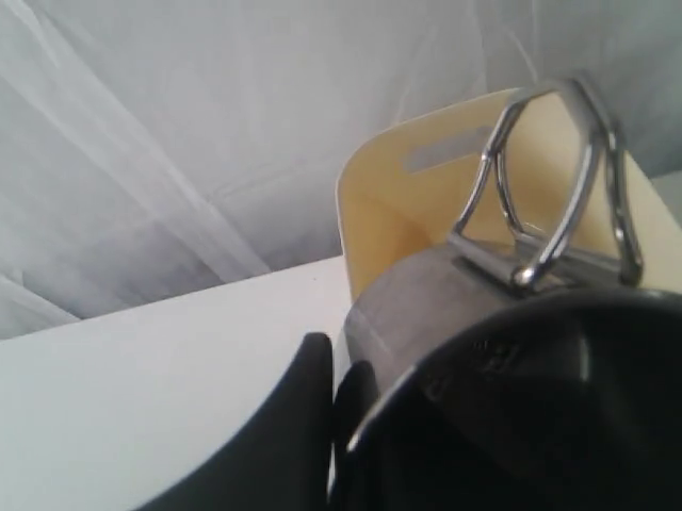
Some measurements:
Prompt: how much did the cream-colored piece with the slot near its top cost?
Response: can't tell what it cost from a photo.

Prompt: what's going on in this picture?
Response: it's a tilted close-up of a dark, shiny-rimmed round thing in front of a grey metal container with wire handles and a cream slotted board, with a white surface and a greyish plastic-looking sheet behind.

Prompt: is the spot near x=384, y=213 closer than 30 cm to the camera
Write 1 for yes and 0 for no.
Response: 0

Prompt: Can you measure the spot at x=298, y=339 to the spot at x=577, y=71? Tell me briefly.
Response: approx 33.0 cm

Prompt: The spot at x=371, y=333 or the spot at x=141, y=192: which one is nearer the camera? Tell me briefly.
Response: Closer: the spot at x=371, y=333

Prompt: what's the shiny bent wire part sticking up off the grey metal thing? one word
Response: handle

